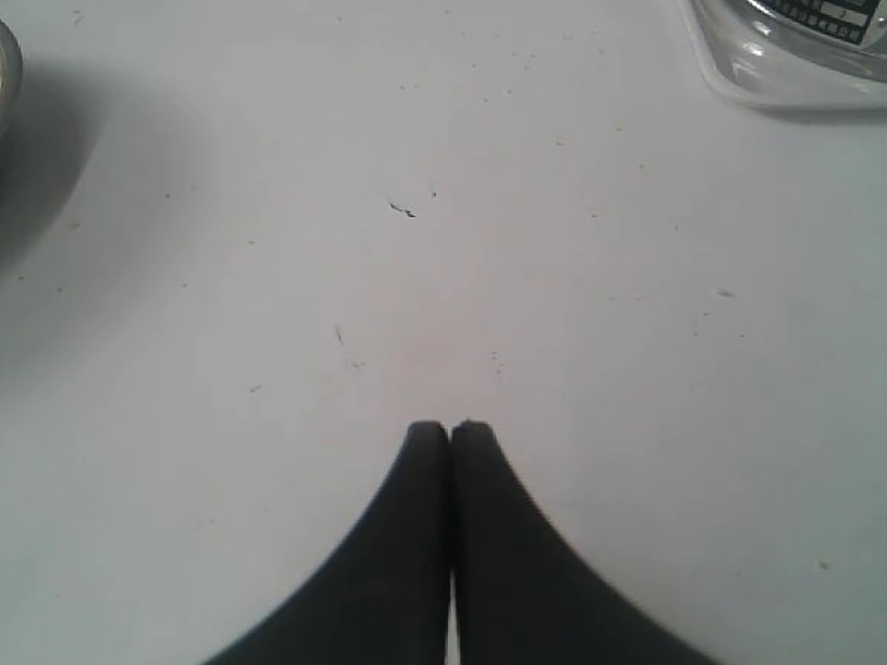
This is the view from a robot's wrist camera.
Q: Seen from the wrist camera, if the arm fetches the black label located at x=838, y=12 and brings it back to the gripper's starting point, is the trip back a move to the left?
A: yes
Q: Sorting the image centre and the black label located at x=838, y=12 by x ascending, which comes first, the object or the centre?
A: the centre
